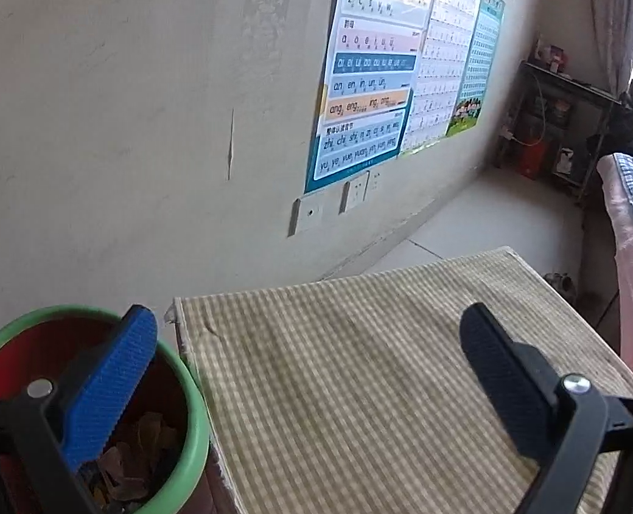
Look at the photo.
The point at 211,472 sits 26.6cm from the camera.
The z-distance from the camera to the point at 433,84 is 97.5cm.
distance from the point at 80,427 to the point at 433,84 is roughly 112.9cm
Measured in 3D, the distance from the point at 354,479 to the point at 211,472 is 11.8cm.
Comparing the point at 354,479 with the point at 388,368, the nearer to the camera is the point at 354,479.
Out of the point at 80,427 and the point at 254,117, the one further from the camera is the point at 254,117.
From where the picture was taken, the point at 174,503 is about 20.5cm away.
